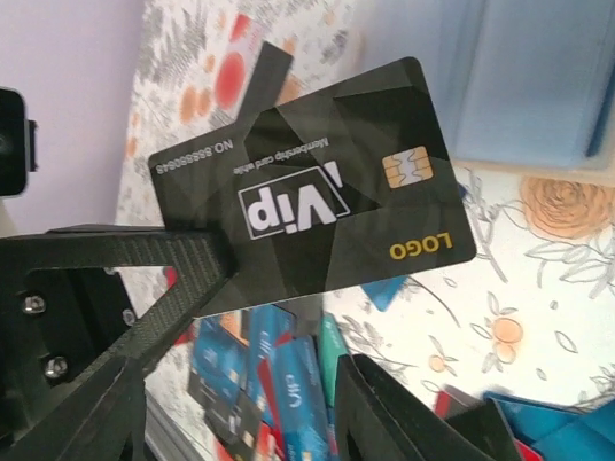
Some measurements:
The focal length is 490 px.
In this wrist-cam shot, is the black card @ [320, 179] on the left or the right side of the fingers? right
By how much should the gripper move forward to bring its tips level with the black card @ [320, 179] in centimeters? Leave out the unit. 5.5
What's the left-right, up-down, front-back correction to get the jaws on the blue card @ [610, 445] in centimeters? 13.3 to the right, 8.3 down and 5.5 forward
